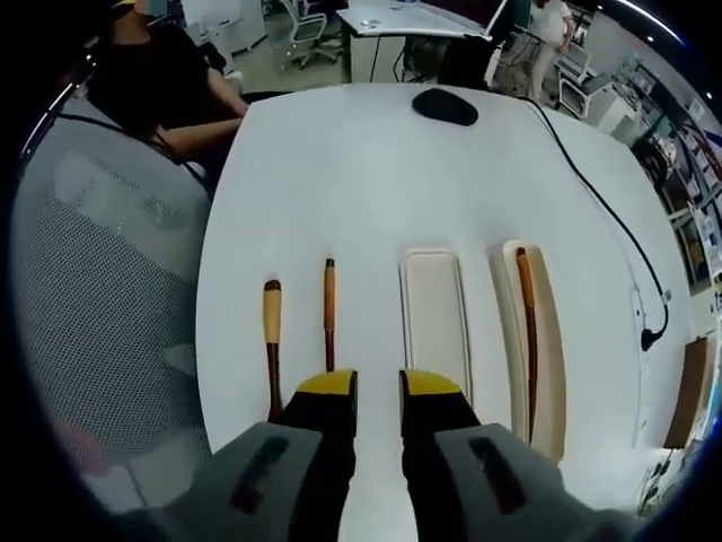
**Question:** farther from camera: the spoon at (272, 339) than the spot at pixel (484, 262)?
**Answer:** no

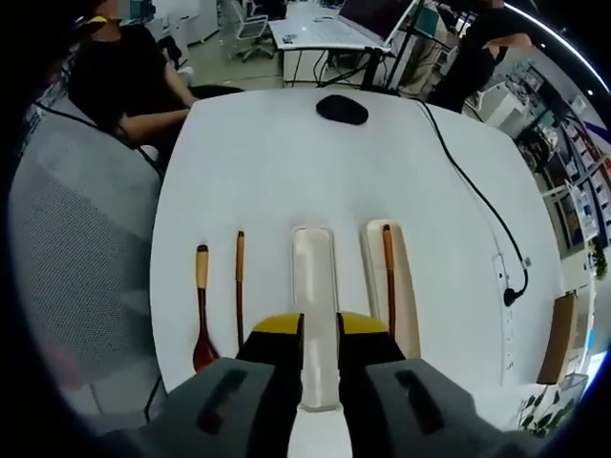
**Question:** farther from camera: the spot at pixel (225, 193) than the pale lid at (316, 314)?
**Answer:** yes

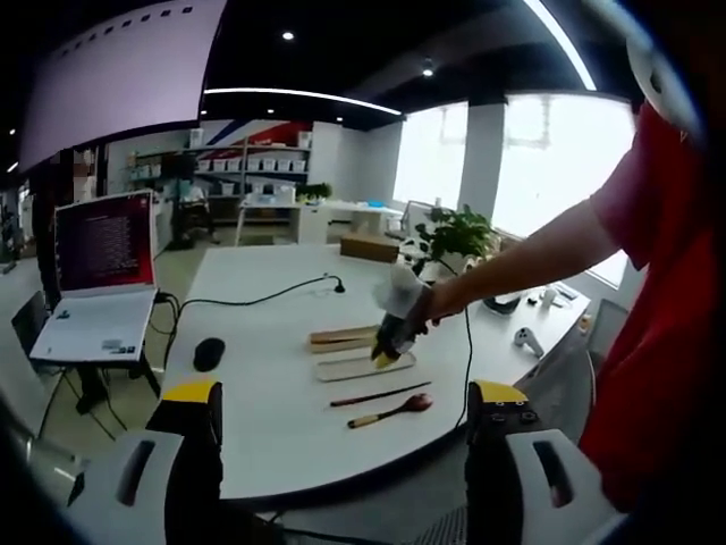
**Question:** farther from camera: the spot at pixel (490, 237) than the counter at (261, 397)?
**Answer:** yes

